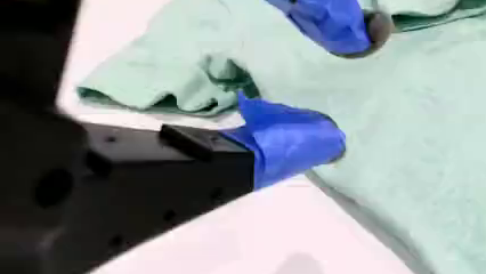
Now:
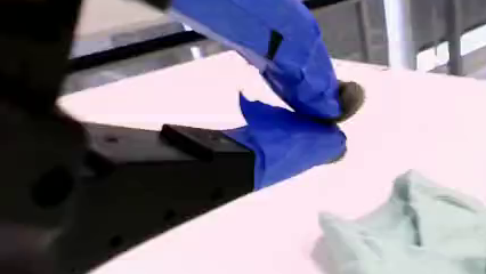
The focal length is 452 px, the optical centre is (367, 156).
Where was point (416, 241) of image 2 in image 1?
out of view
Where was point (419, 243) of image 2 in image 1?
out of view
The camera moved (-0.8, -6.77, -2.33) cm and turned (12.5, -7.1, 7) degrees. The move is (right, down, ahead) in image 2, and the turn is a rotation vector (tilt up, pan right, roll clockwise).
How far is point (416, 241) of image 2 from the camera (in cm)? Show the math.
Same point in image 1: out of view, so can't triangulate
Depth by eye ~ 20.7 cm
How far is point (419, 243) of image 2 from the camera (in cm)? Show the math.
Same point in image 1: out of view, so can't triangulate
Depth by eye ~ 20.5 cm
